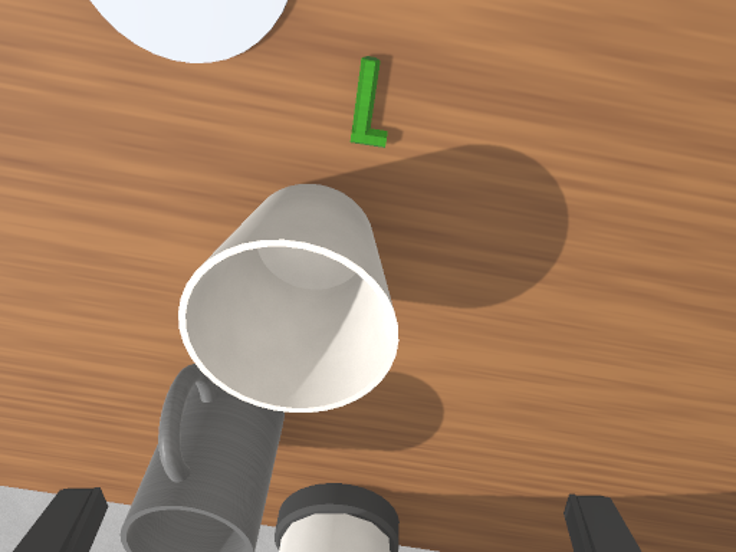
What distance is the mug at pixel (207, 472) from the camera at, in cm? around 30.5 centimeters
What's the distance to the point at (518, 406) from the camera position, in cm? around 37.2 centimeters
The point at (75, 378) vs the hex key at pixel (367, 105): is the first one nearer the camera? no
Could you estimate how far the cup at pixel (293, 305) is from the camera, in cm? around 31.6 centimeters
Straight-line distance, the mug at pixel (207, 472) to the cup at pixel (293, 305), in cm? around 9.5 centimeters
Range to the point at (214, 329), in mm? around 272 millimeters
